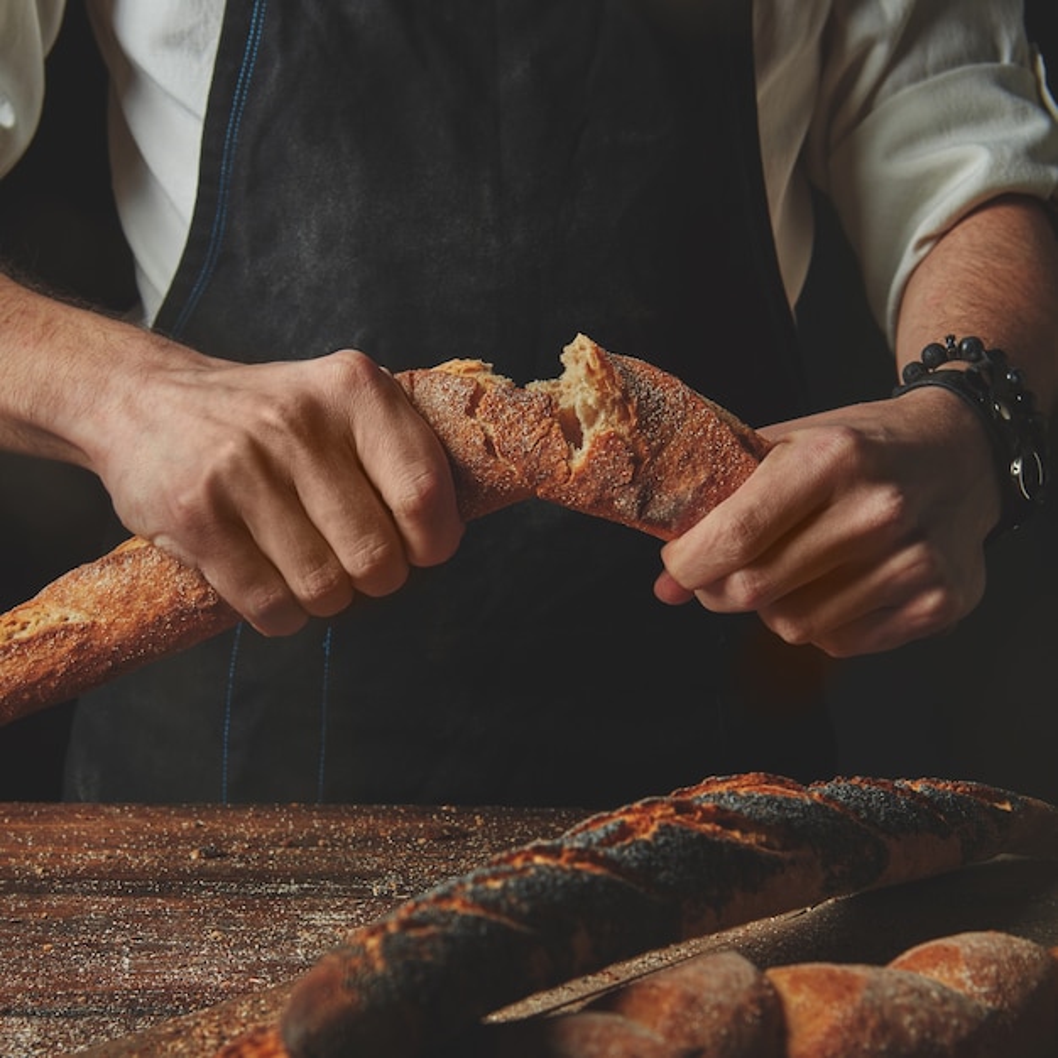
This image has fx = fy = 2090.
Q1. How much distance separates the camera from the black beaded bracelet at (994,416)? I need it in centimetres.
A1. The black beaded bracelet at (994,416) lies at roughly 68.8 cm from the camera.

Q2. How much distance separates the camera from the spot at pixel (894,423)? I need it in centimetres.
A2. The spot at pixel (894,423) lies at roughly 65.6 cm from the camera.

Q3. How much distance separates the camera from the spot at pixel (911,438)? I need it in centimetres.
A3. The spot at pixel (911,438) lies at roughly 65.1 cm from the camera.

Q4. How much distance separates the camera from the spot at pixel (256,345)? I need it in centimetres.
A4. The spot at pixel (256,345) lies at roughly 75.0 cm from the camera.

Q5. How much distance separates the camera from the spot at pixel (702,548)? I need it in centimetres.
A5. The spot at pixel (702,548) lies at roughly 60.8 cm from the camera.

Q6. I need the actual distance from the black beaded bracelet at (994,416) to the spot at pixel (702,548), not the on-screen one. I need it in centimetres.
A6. Measured point to point, the black beaded bracelet at (994,416) and the spot at pixel (702,548) are 13.7 cm apart.

